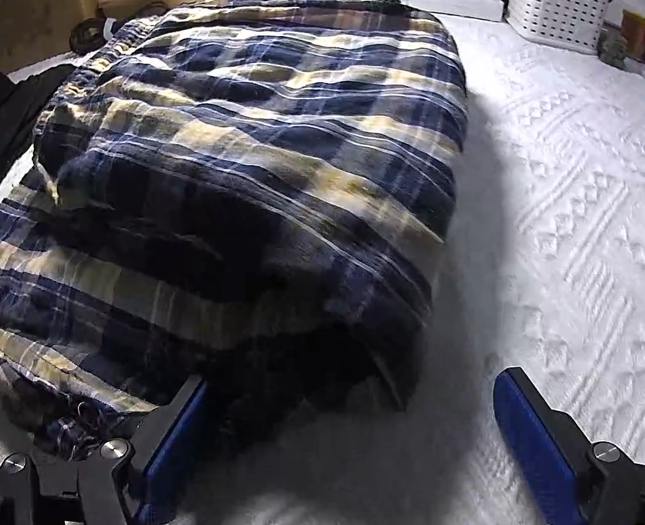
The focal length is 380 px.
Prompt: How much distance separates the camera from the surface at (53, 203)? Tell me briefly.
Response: 15.3 cm, roughly.

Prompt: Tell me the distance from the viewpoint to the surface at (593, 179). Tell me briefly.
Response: Its depth is about 17.3 cm.

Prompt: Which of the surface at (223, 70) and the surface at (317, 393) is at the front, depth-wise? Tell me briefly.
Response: The closer one is the surface at (317, 393).

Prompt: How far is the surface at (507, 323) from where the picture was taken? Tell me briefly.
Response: That's 12.8 cm.

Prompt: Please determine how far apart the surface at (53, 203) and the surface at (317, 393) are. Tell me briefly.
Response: roughly 15.2 cm

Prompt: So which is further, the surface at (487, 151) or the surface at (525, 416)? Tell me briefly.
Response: The surface at (487, 151), by depth.

